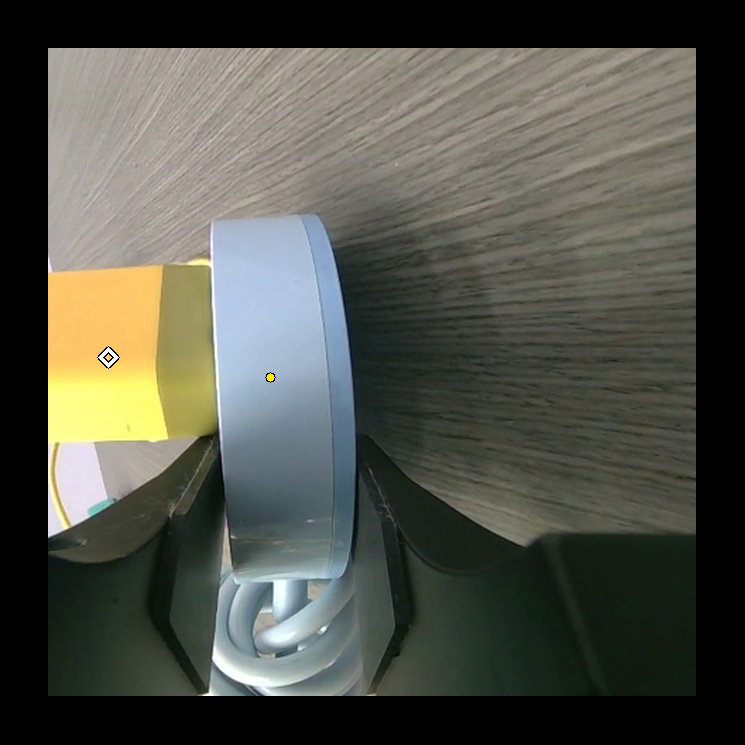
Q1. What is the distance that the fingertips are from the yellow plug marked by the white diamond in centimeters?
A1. approximately 5.3 centimetres

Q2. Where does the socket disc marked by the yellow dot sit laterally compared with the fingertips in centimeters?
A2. left by 0.3 centimetres

